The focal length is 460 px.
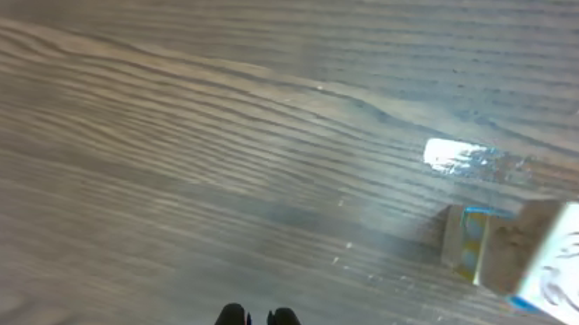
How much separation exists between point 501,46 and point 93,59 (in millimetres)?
234

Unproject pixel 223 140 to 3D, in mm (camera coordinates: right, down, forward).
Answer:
(-38, -12, 259)

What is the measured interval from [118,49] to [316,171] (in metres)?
0.139

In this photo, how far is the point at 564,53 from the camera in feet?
0.805

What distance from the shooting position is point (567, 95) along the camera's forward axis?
0.244 meters

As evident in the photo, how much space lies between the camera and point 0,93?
27.4 cm

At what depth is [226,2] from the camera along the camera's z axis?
265 millimetres

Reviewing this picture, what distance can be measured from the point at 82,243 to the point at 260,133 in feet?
0.405

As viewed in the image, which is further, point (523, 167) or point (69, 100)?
point (69, 100)

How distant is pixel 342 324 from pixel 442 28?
0.170 m

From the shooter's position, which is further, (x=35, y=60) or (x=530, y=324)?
(x=35, y=60)

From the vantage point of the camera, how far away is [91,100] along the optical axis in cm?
26.8

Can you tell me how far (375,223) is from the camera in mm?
248

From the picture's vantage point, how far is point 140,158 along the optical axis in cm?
26.3

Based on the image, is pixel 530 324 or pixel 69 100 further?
pixel 69 100

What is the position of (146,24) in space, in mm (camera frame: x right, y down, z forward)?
(-86, -83, 269)

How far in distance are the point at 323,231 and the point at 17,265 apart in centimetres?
18.4

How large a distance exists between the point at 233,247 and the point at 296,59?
0.112 metres

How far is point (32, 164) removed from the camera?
269 mm

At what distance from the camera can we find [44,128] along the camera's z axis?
270 millimetres

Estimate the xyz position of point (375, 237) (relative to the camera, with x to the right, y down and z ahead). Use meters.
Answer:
(0.046, 0.040, 0.247)
